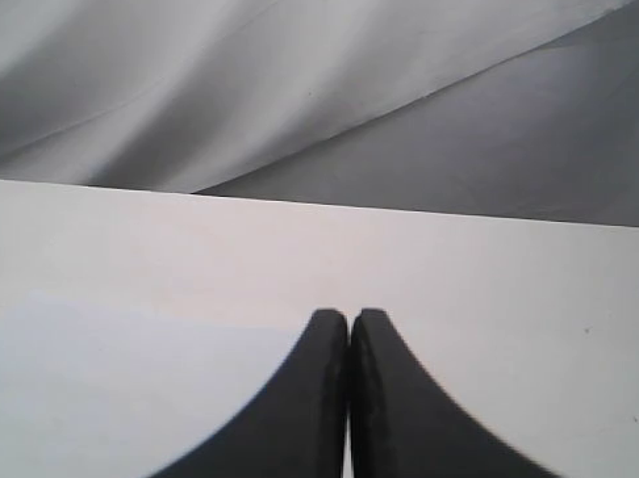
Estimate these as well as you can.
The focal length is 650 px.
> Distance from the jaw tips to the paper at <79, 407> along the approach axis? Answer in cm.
28 centimeters
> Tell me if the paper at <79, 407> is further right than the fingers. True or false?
false
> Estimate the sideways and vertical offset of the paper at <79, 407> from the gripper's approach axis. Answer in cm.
left 18 centimeters, down 21 centimeters
